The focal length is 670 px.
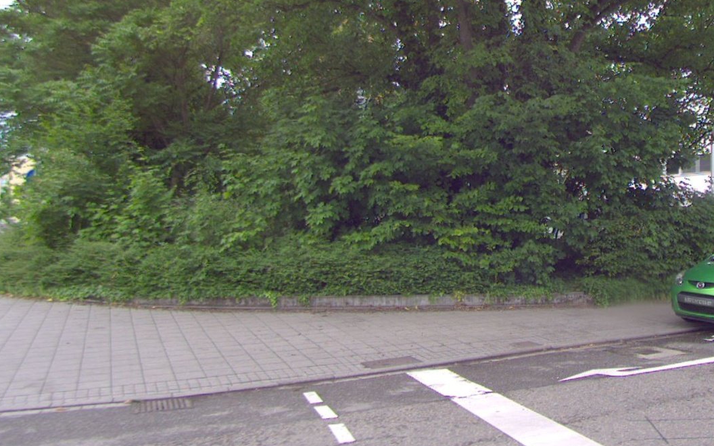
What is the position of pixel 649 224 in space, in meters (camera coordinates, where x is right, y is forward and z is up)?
(5.71, 12.31, -0.04)

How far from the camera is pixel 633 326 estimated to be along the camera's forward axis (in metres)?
8.97

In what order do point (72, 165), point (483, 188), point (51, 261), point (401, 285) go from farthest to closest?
1. point (72, 165)
2. point (51, 261)
3. point (483, 188)
4. point (401, 285)

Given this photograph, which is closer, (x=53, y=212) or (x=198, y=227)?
(x=198, y=227)

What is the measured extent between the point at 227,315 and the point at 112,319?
1.49m

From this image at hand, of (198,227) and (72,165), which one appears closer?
(198,227)

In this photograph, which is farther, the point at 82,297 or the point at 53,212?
the point at 53,212

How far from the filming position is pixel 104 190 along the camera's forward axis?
14.4 m

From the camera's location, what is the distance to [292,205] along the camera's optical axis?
1331 cm

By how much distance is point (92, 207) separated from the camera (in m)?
14.4

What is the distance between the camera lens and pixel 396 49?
14.8 meters

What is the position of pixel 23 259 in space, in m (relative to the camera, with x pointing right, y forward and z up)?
(-6.24, 13.93, -0.66)

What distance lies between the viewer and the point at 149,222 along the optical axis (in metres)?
14.0

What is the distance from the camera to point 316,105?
1228 cm

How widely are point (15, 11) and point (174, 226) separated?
1445 centimetres

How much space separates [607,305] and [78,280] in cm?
950

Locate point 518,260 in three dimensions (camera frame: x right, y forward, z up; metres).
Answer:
(3.03, 12.16, -0.68)

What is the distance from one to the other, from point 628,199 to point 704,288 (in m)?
3.56

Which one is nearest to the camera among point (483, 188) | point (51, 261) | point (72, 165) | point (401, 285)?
point (401, 285)

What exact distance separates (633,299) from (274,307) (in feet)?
20.2

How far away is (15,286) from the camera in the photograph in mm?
13087

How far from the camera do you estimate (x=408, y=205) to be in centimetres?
1200

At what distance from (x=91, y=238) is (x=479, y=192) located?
23.9ft
